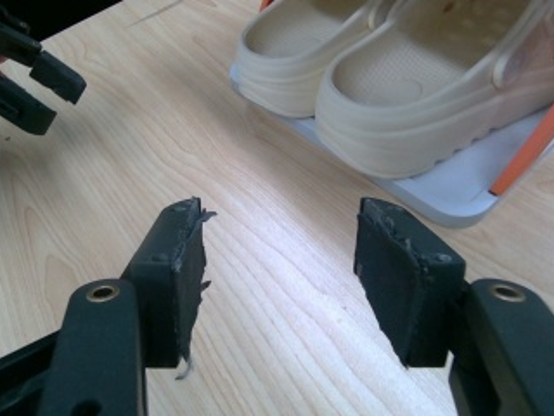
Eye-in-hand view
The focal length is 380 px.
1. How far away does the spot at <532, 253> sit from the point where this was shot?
22.1 cm.
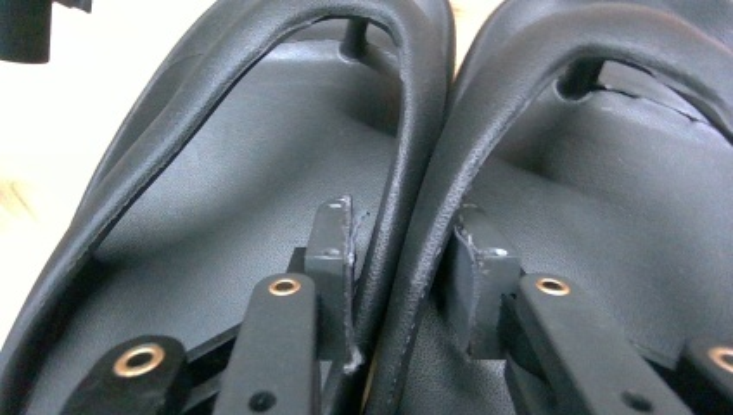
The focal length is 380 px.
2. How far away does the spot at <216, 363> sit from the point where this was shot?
6.5 cm.
